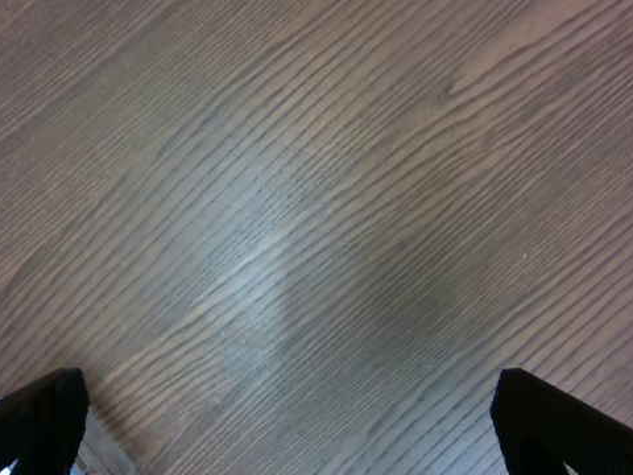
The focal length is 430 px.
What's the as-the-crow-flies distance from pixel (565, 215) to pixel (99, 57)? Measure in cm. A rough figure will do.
40 cm
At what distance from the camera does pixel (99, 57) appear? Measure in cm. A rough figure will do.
35 cm
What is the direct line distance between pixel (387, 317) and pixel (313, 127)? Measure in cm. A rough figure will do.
16 cm
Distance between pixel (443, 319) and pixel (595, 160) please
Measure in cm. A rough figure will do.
17 cm
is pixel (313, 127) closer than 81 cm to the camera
Yes
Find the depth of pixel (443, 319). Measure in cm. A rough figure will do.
35 cm
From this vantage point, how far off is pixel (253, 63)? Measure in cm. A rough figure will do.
35 cm
